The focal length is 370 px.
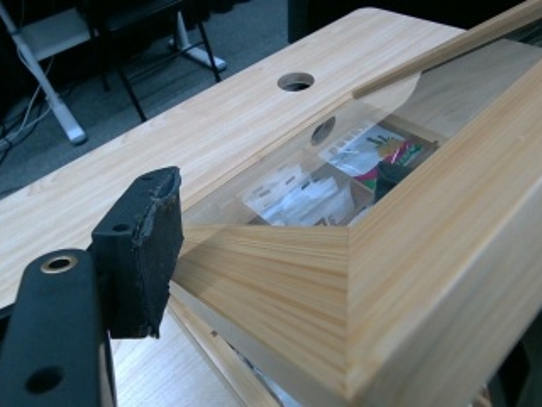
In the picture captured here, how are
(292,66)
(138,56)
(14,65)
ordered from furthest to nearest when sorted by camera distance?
(138,56) → (14,65) → (292,66)

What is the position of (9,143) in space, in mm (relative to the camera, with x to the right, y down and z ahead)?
(-1234, -284, 1667)

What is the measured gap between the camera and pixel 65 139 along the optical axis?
64.59 inches

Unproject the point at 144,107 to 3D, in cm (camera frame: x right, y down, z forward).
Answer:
(-61.4, -46.5, 175.7)

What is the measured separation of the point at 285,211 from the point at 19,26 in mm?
1967

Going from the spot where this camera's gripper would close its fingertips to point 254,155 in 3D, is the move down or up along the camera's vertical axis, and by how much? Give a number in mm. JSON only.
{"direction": "up", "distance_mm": 32}

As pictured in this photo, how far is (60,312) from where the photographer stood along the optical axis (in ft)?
0.199

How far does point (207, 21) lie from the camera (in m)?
2.404

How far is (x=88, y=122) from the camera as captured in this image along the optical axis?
1.722 m

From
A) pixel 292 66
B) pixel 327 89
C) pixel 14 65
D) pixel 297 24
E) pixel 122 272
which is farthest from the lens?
pixel 14 65

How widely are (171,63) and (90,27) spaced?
1.743 feet

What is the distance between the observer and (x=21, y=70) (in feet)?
5.803

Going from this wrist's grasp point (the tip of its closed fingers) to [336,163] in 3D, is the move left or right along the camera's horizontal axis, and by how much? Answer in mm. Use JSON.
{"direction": "right", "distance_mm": 50}

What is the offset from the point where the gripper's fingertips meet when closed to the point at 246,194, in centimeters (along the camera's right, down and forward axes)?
(-1.8, -0.2, 15.9)

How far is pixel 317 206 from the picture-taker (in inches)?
10.25

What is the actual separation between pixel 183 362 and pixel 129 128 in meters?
1.577

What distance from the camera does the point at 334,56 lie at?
53.6 centimetres

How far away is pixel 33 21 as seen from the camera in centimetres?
167.7

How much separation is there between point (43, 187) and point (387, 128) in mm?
370

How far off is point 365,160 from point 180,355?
199mm

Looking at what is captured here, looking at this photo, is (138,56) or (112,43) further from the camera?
(138,56)

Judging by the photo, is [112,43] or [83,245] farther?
[112,43]

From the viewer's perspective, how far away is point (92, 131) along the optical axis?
166.9 cm

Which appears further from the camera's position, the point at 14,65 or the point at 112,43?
the point at 14,65

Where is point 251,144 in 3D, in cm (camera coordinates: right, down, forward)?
(-2.3, -6.6, 41.9)

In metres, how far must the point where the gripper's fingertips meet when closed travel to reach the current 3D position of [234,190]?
0.159

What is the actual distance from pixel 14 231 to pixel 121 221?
36.3cm
